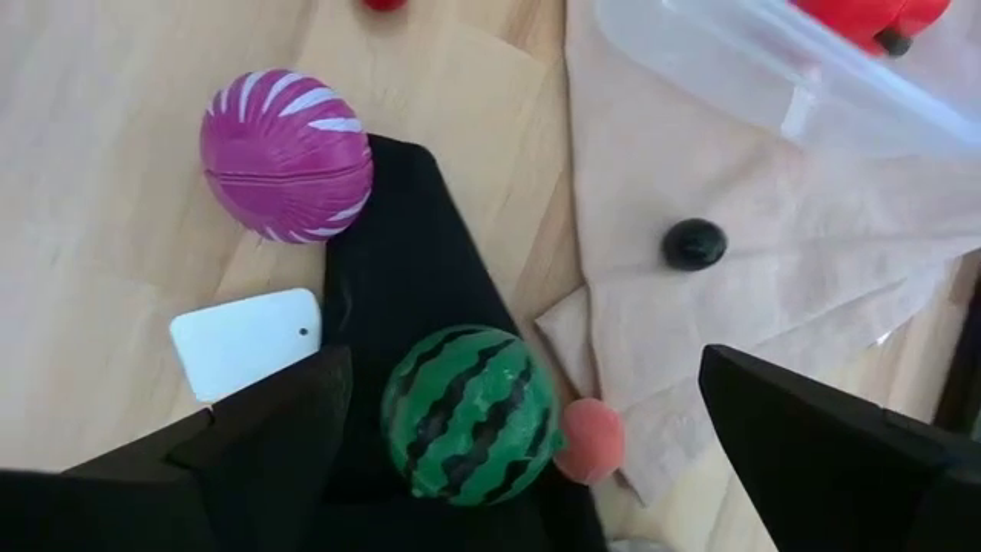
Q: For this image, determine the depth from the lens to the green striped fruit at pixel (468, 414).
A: 0.154 meters.
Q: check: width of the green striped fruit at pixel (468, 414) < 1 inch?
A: No.
